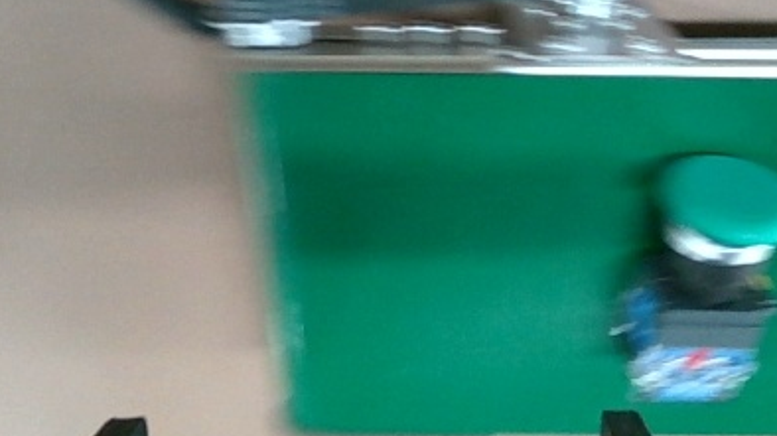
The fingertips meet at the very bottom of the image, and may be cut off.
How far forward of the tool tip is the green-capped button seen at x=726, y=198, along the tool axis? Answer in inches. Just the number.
3
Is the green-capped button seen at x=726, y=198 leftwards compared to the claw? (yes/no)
no
